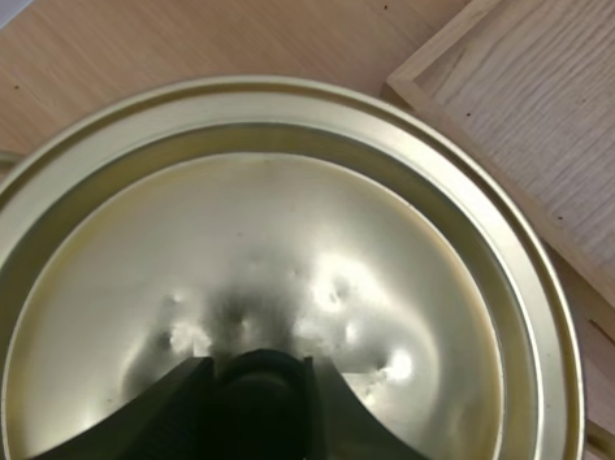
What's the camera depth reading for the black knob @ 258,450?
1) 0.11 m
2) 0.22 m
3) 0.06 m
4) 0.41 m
1
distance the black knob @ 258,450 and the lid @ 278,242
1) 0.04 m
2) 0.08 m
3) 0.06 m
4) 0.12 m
3
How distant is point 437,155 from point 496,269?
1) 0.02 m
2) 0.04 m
2
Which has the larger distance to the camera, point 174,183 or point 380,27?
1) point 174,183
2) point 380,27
2
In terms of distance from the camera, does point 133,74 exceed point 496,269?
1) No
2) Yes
2
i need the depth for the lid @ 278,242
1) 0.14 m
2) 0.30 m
1
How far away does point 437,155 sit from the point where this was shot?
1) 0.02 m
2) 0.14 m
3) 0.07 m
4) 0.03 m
2
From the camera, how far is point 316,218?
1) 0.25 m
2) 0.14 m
2
